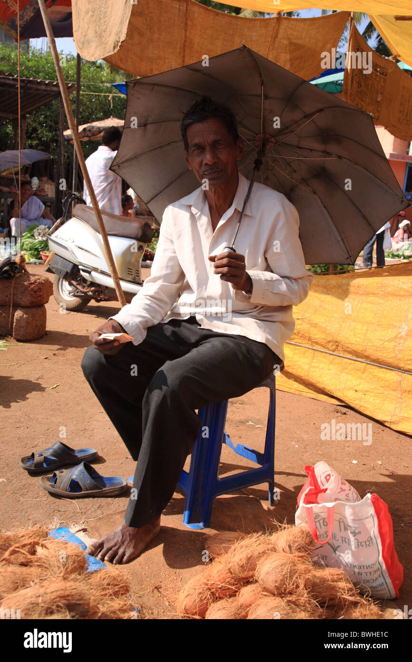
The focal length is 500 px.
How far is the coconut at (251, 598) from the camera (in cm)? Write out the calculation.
Endpoints: (237, 604), (260, 586)
Actual size ≈ 9.4 cm
Apparent size = sqrt((260 - 237)^2 + (604 - 586)^2) = 29 px
Depth = focal length * actual size / apparent size = 500 * 9.4 / 29 = 162.1 cm
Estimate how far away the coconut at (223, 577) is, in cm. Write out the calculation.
Endpoints: (211, 562), (234, 595)
Actual size ≈ 13.8 cm
Apparent size = sqrt((234 - 211)^2 + (595 - 562)^2) = 40 px
Depth = focal length * actual size / apparent size = 500 * 13.8 / 40 = 172.5 cm
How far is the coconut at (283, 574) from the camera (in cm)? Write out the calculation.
Endpoints: (255, 574), (308, 574)
Actual size ≈ 17.5 cm
Apparent size = 308 - 255 = 53 px
Depth = focal length * actual size / apparent size = 500 * 17.5 / 53 = 165.1 cm
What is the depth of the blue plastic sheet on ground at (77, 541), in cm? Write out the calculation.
Endpoints: (54, 529), (99, 569)
Actual size ≈ 25.5 cm
Apparent size = sqrt((99 - 54)^2 + (569 - 529)^2) = 60 px
Depth = focal length * actual size / apparent size = 500 * 25.5 / 60 = 212.5 cm
